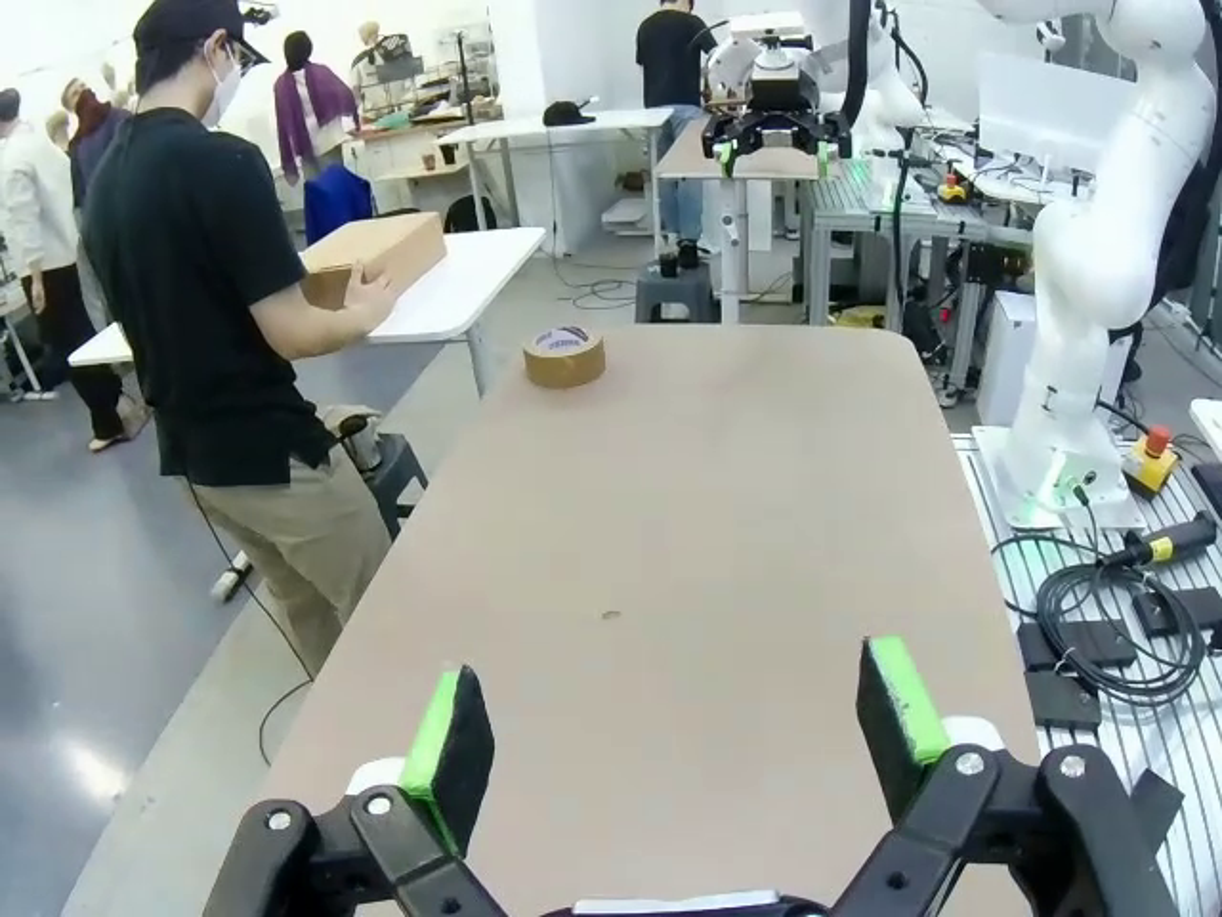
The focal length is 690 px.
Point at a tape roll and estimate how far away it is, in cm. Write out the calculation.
Pixel: (564, 356)
Edges: (524, 358), (604, 358)
Span in pixels = 604 - 524 = 80 px
Physical span ≈ 10.9 cm
Distance from the camera = focal length · physical span / span in pixels = 690 · 10.9 / 80 = 94.0 cm
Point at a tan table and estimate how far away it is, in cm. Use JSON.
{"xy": [726, 537], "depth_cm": 66.0}
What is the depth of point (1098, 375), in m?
0.735
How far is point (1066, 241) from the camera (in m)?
0.651
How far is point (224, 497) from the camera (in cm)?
94.5
